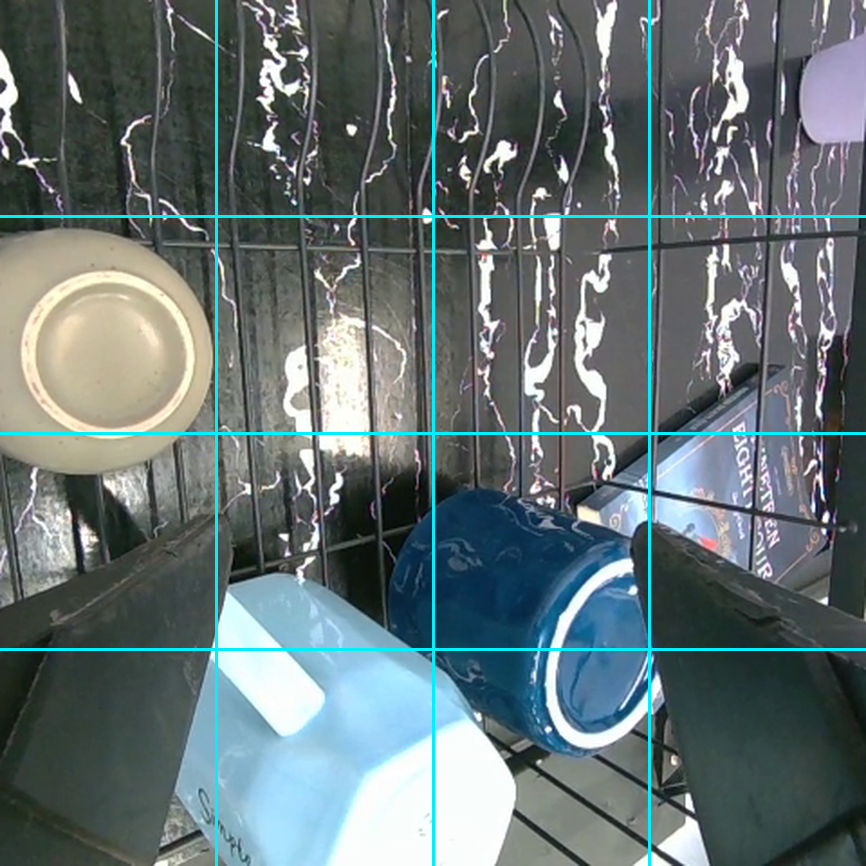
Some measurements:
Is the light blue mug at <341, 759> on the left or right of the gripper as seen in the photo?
Left.
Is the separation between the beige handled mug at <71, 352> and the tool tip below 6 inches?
Yes.
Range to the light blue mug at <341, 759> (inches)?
6.6 inches.
